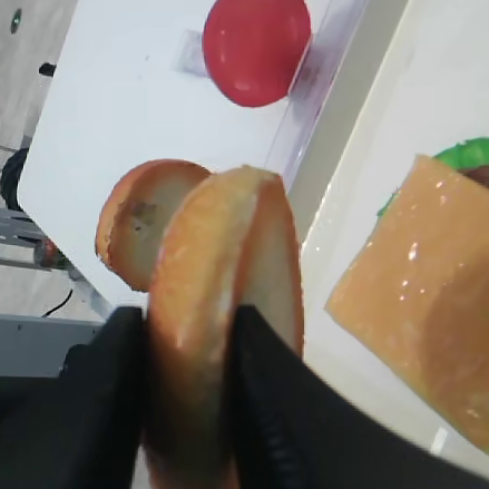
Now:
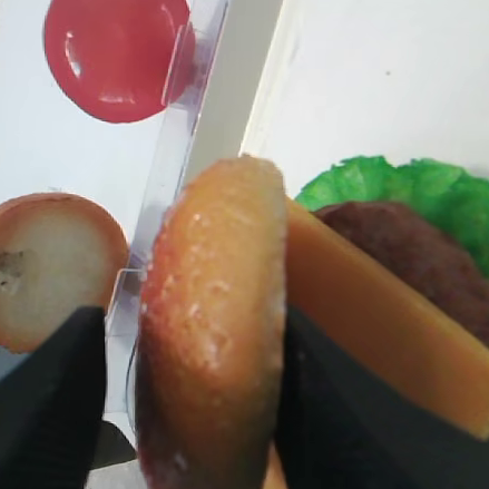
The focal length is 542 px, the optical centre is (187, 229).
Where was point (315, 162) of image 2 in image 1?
[423, 146]
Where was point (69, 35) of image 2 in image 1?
[222, 32]
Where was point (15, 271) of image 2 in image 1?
[147, 220]
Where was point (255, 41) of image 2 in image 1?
[373, 50]
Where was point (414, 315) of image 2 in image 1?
out of view
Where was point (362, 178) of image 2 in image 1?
[481, 154]
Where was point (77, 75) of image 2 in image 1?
[222, 64]
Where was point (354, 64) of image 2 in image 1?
[463, 73]
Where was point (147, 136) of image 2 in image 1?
[247, 124]
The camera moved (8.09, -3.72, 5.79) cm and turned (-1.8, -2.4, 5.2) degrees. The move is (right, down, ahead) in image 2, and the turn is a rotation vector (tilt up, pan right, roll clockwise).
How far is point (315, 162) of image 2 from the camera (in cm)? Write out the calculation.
In image 1: (423, 146)
Lens distortion: small
Without the rotation = (423, 146) rotated by (1.8, 2.4, -5.2) degrees = (442, 104)
Shift in x = 442 - 315 = 127 px
Pixels from centre = 442 - 187 = 255 px
Depth = (focal length * move right - pixels from centre * move ahead) / shift = (542 * 8.09 - 255 * 5.79) / 127 = (4384.78 - 1476.45) / 127 = 2908.33 / 127 = 22.9 cm
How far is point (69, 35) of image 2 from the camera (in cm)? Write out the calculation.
In image 1: (222, 32)
Lens distortion: small
Without the rotation = (222, 32) rotated by (1.8, 2.4, -5.2) degrees = (226, 8)
Shift in x = 226 - 69 = 157 px
Pixels from centre = 226 - 187 = 39 px
Depth = (focal length * move right - pixels from centre * move ahead) / shift = (542 * 8.09 - 39 * 5.79) / 157 = (4384.78 - 225.81) / 157 = 4158.97 / 157 = 26.5 cm
